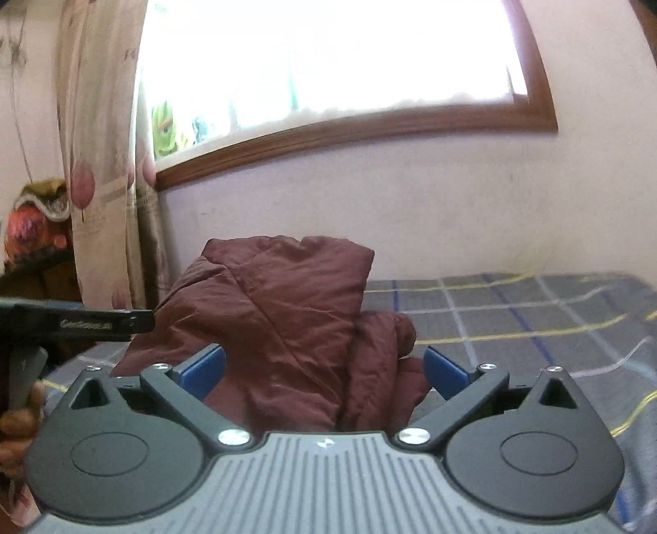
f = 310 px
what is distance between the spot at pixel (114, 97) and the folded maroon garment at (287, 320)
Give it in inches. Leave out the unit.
37.3
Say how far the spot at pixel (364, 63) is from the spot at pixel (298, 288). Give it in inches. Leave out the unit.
27.7
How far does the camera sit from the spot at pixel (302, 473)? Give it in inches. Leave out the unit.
1.8
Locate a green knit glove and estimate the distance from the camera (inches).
Not in frame.
